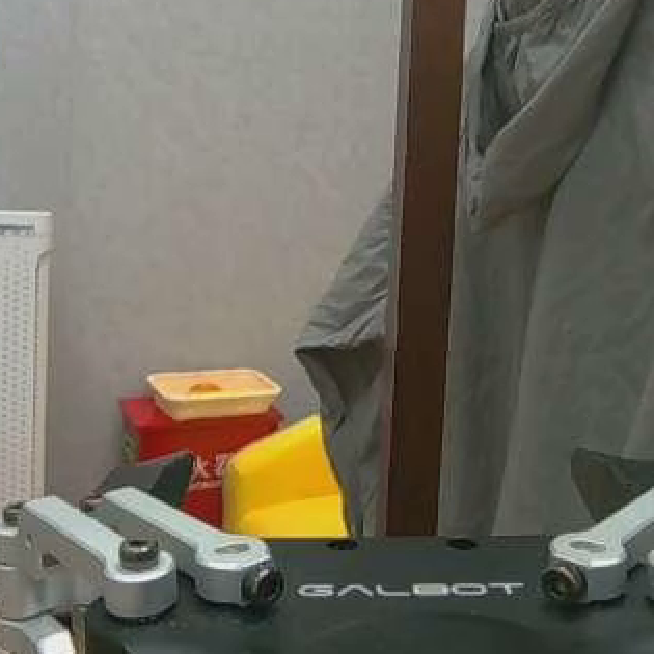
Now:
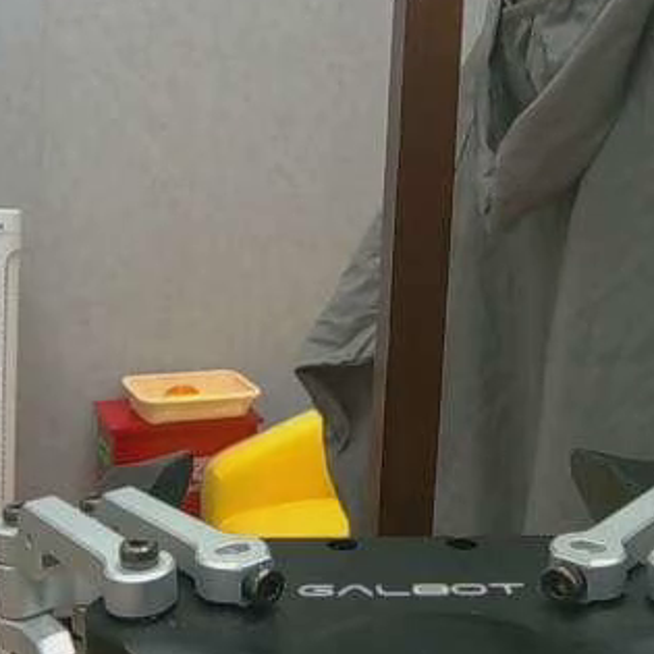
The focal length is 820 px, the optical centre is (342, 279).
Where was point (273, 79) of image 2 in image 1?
[294, 85]
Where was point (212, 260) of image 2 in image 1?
[235, 261]
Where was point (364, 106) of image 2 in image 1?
[384, 111]
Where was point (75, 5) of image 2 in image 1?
[103, 13]
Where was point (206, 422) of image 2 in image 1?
[228, 419]
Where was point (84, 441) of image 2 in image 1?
[110, 437]
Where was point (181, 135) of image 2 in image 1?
[205, 140]
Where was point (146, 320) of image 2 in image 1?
[170, 320]
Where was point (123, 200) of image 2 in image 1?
[148, 202]
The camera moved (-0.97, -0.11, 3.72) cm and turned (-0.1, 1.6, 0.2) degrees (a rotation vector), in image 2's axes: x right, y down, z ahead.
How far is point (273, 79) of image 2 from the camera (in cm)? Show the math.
Same point in image 1: (294, 85)
Lens distortion: small
With the camera's turn undone = (294, 85) rotated by (0.1, -1.6, -0.2) degrees = (270, 83)
Disparity in y = 83 - 79 = 4 px, too small to triangulate
Estimated depth: about 197.7 cm
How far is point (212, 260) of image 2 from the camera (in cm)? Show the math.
Same point in image 1: (235, 261)
Lens distortion: small
With the camera's turn undone = (235, 261) rotated by (0.1, -1.6, -0.2) degrees = (212, 260)
Disparity in x = 212 - 212 = 0 px, too small to triangulate
Estimated depth: about 196.6 cm
